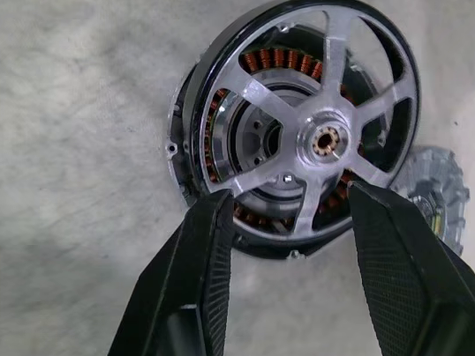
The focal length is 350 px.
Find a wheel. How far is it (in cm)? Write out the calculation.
Location: (280, 116)
Endpoints: (211, 43), (363, 178)
Apparent span = √((363 − 211)² + (178 − 43)²) = 203 px
Actual span ≈ 6.7 cm
Distance from the camera = focal length × actual span ÷ apparent span = 350 × 6.7 ÷ 203 = 11.6 cm
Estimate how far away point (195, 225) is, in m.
0.074
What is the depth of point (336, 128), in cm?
10.9
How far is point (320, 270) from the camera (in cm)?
15.4
